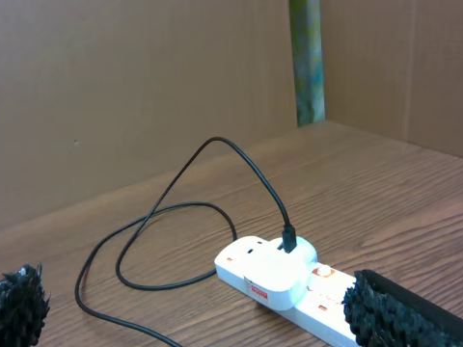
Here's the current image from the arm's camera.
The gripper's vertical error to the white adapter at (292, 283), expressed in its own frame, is 0.128 m down.
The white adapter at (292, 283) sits 0.200 m from the gripper's fingertips.
